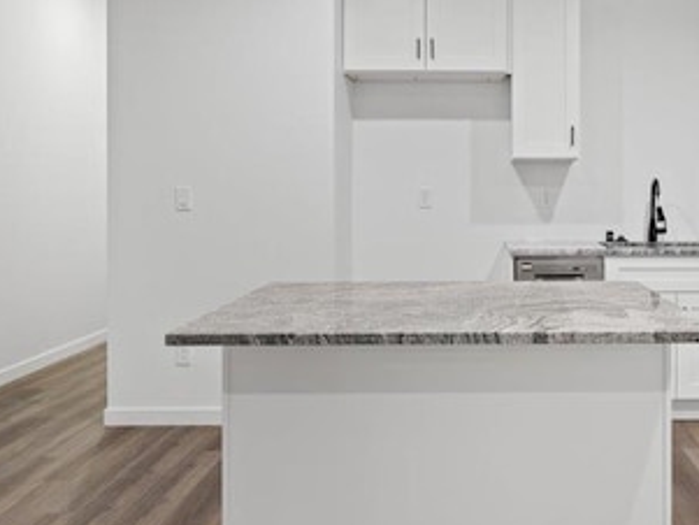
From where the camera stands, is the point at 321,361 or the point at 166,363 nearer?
the point at 321,361

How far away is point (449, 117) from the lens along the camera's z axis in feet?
14.8

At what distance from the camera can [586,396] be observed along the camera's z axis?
2031 mm

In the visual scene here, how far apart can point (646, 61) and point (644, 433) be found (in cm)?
299

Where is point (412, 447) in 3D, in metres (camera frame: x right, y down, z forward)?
(0.18, 0.49, 2.13)

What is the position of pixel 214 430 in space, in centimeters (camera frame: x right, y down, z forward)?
(-65, 84, 423)

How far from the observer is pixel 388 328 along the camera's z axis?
1.91 metres

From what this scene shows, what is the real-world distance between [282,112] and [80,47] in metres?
2.75

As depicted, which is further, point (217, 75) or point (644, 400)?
point (217, 75)

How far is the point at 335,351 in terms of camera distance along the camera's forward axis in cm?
212

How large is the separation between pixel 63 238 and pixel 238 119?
242cm

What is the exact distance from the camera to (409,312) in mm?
2117

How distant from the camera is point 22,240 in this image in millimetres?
5538

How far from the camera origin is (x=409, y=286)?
8.63 feet

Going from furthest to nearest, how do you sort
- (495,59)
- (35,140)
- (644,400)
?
(35,140), (495,59), (644,400)

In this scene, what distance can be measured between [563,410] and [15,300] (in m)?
4.32

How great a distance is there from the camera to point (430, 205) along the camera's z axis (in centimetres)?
458

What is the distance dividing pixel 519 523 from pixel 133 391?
8.91 feet

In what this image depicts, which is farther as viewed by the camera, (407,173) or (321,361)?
(407,173)

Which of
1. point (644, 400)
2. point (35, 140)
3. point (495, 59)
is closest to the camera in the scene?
point (644, 400)

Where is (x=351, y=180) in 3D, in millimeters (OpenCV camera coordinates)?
(28, -487, 4641)

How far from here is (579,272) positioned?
394cm

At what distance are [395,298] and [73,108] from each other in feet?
14.7
